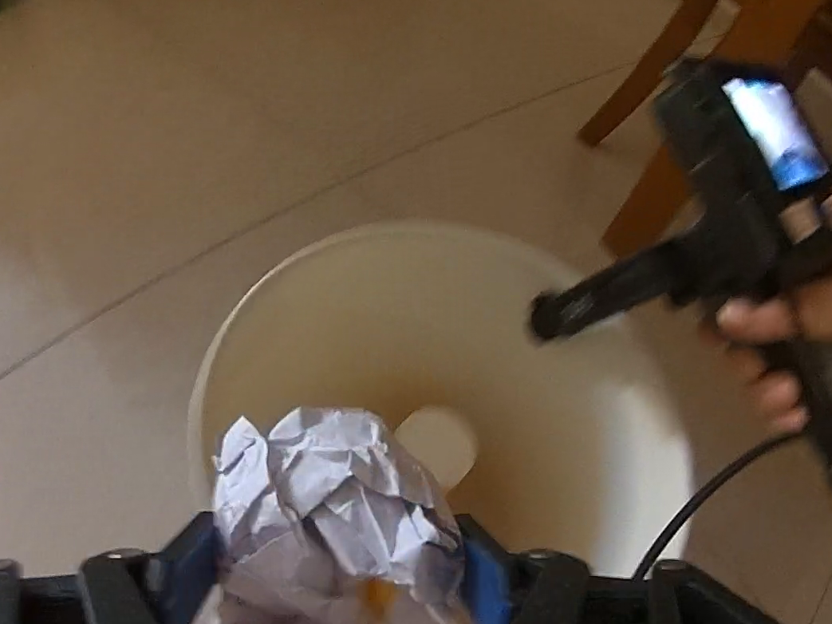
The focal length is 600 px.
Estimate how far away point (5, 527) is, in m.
0.462
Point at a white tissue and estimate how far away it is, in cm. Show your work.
Location: (323, 505)
Opposite edges: (222, 536), (460, 540)
Size in pixels = √((460 − 222)² + (540 − 536)²) = 238 px
Real size ≈ 5.1 cm
Distance from the camera = focal length × real size ÷ size in pixels = 600 × 5.1 ÷ 238 = 12.9 cm
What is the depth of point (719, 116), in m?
0.145
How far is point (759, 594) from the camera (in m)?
0.516
